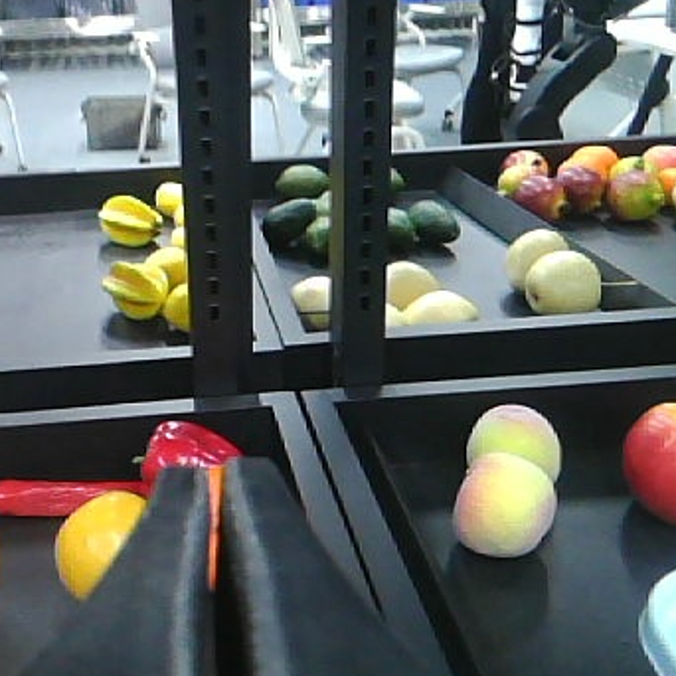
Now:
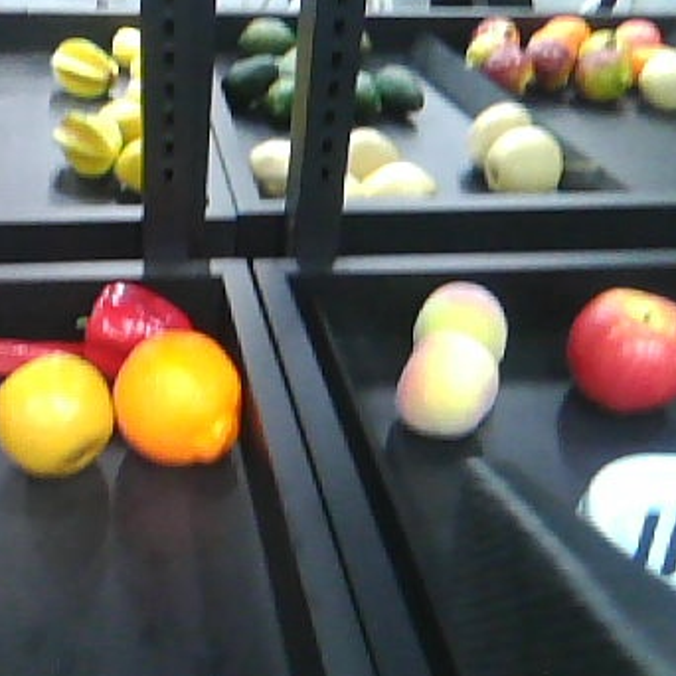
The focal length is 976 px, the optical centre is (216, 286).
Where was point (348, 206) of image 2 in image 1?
[391, 334]
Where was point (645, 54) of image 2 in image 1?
[674, 174]
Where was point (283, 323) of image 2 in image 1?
[335, 451]
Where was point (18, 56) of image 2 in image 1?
[68, 212]
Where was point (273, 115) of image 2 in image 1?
[313, 252]
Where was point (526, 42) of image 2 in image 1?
[555, 170]
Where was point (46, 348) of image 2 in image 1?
[103, 488]
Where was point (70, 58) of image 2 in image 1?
[116, 211]
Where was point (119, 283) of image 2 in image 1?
[171, 421]
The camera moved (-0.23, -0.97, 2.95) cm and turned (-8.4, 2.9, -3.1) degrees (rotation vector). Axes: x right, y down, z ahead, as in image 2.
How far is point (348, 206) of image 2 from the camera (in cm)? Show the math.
In image 1: (391, 334)
Lens distortion: small
Corrected for the turn = (391, 334) rotated by (8.4, -2.9, 3.1) degrees = (342, 199)
Shift in y = 199 - 206 = -7 px, too small to triangulate
Depth by eye ~ 94.5 cm
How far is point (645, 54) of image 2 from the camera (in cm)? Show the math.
In image 1: (674, 174)
Lens distortion: small
Corrected for the turn = (674, 174) rotated by (8.4, -2.9, 3.1) degrees = (635, 54)
Shift in x = 635 - 645 = -10 px
Pixels from centre = 635 - 216 = 419 px
Depth = (focal length * move right - pixels from centre * move ahead) / shift = (976 * (-0.23) - 419 * 2.95) / (-10) = (-224.48 - 1236.05) / (-10) = -1460.53 / (-10) = 146.1 cm
